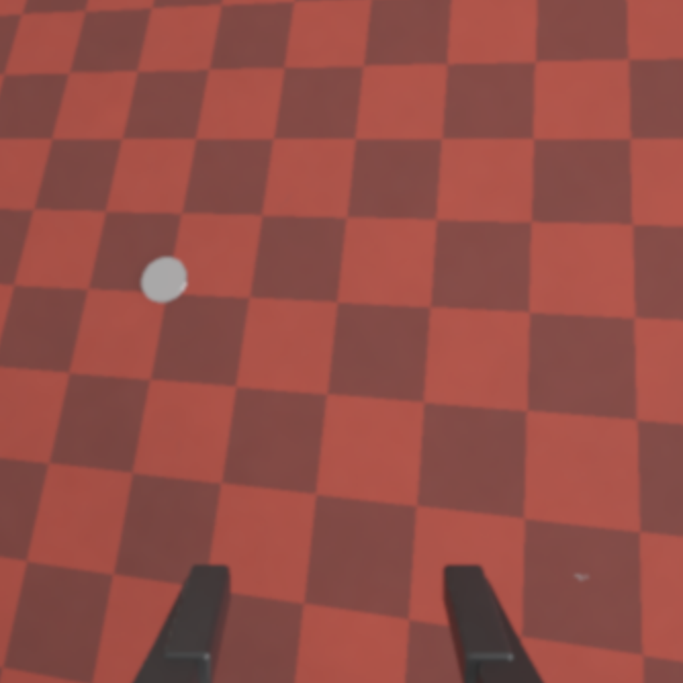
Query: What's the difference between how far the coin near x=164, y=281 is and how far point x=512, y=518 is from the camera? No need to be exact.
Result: 5cm
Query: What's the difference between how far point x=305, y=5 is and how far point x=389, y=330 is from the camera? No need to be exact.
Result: 5cm
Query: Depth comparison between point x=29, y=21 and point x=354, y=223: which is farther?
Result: point x=29, y=21
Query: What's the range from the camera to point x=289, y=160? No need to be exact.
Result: 34cm
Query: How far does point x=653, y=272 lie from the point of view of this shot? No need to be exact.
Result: 30cm
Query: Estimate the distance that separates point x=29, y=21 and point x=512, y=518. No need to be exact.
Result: 35cm
